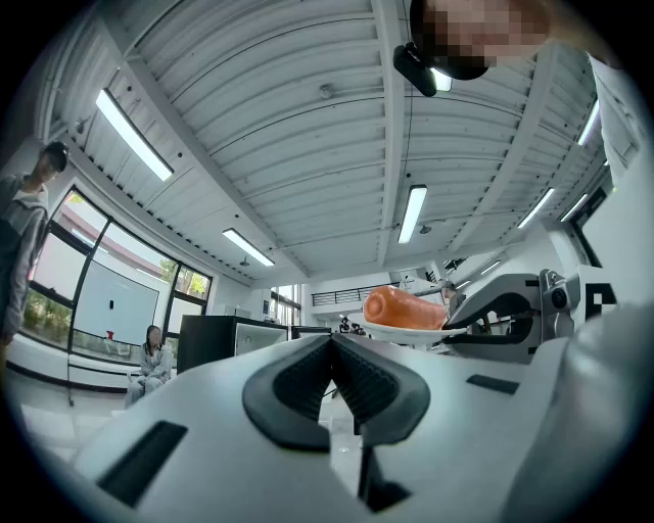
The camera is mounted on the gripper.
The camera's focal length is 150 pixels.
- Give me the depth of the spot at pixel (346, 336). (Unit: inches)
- ~4.0 in.
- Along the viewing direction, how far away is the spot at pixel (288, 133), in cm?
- ~121.4 cm.
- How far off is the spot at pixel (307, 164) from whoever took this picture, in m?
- ~1.544 m.
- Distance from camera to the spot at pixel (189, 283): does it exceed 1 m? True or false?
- True.
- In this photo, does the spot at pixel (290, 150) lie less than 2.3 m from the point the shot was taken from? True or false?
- True.
